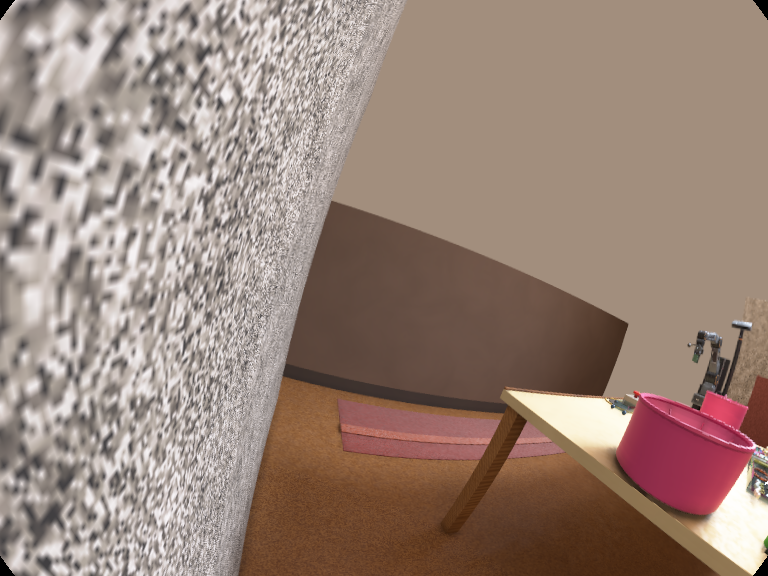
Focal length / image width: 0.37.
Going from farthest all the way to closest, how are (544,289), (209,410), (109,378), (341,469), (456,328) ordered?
(544,289)
(456,328)
(341,469)
(209,410)
(109,378)

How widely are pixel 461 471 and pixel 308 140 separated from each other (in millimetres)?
1838

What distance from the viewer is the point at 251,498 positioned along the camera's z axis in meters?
0.792

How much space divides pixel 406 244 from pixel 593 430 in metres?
1.731

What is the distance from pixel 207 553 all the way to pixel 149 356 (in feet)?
1.097

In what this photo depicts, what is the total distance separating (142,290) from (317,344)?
6.822 ft

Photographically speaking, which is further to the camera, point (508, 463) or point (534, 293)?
point (534, 293)

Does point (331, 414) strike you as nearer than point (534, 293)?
Yes

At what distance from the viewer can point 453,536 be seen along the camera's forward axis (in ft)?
2.952

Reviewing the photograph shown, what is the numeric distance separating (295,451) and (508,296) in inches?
81.88

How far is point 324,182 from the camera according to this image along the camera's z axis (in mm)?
769

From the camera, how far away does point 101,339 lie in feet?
0.198

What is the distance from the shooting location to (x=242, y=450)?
0.450 meters

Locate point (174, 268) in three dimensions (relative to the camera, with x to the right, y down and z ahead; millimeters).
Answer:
(-100, -9, 109)

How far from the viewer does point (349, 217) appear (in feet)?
6.578

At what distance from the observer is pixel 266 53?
0.351 ft

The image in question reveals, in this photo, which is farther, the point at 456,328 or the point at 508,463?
the point at 456,328

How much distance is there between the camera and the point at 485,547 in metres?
0.833

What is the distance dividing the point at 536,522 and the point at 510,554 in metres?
0.344

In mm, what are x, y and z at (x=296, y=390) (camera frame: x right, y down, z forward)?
(-644, 754, 1917)

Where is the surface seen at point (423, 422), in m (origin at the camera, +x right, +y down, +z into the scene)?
(0.305, 1.039, 1.997)

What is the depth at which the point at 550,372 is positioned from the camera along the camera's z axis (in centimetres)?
261.9

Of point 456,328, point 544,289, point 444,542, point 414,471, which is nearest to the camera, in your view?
point 444,542
